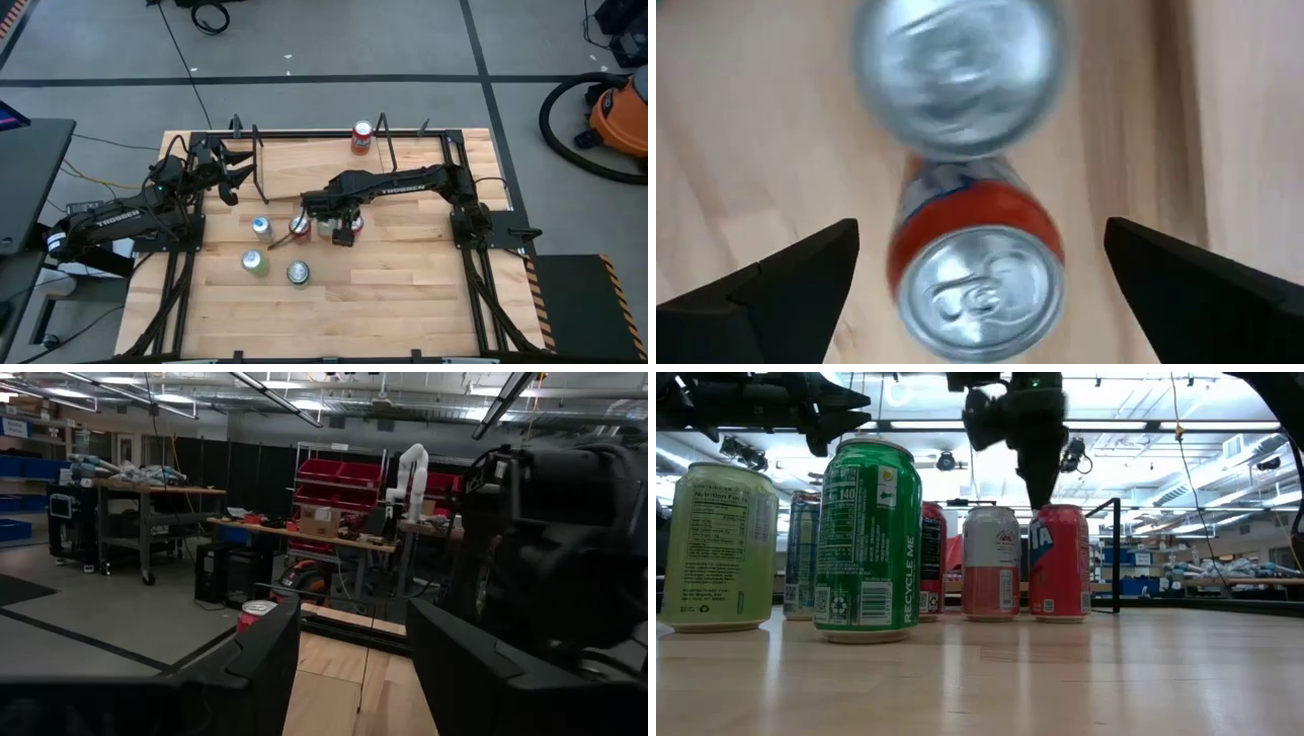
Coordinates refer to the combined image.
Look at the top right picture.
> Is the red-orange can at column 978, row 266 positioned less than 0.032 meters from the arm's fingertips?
yes
